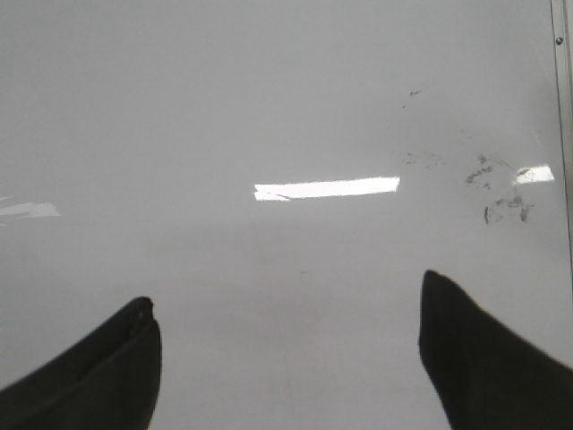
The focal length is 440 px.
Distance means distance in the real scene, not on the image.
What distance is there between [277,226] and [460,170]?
6.48 inches

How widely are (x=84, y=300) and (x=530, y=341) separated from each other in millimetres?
383

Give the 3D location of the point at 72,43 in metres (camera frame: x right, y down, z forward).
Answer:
(-0.183, -0.140, 0.386)

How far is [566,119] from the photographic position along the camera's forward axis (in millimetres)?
378

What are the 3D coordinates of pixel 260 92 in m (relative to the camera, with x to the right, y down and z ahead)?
(-0.020, -0.097, 0.384)

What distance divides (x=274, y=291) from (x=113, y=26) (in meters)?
0.269

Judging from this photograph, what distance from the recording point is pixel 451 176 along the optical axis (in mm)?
381

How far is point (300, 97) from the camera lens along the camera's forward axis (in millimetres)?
384

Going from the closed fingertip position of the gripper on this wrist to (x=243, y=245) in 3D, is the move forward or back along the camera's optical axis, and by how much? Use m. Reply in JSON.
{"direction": "forward", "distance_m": 0.265}

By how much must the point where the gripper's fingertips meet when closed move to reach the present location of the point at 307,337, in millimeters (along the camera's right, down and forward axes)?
(18, 82, 264)

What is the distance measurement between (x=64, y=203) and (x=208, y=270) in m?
0.138

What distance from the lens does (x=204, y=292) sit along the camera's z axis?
1.253 ft

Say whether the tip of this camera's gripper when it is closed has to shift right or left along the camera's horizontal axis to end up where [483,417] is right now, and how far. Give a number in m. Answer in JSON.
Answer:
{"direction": "right", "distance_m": 0.035}

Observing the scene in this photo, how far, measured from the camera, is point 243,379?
38.1 centimetres

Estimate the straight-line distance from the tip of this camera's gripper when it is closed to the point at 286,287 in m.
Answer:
0.267

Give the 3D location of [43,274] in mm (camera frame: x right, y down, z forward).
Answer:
(-209, 61, 388)

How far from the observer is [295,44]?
0.384m

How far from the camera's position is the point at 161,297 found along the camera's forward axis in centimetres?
38.3

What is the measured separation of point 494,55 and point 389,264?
0.201 m

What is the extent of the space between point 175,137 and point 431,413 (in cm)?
32.2

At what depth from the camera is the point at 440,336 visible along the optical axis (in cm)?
10.3

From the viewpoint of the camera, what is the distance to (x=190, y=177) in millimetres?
384
